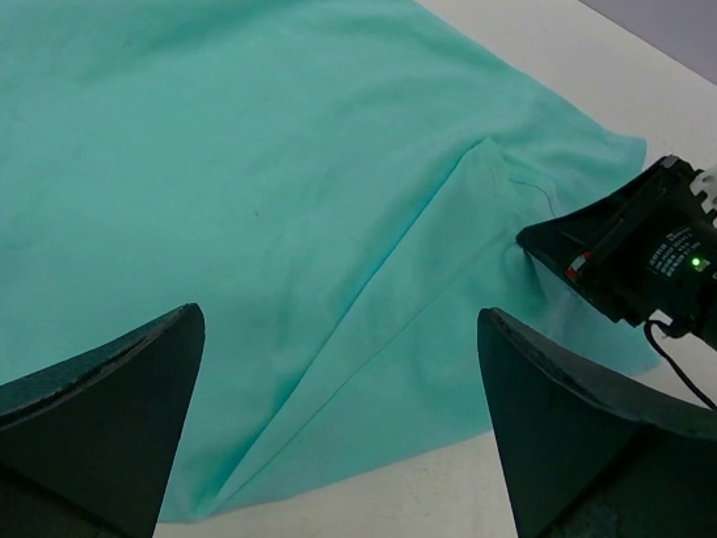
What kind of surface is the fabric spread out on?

The fabric is lying on a plain, flat, off-white surface.

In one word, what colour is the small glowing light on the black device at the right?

Green

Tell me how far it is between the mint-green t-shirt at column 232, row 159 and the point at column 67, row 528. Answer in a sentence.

A straight line from the mint-green t-shirt at column 232, row 159 to the point at column 67, row 528 would be 10.1 inches long.

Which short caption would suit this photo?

A black robotic device touches a folded edge of a turquoise cloth.

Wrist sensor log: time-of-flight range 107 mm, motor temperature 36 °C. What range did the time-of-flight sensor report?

107 mm

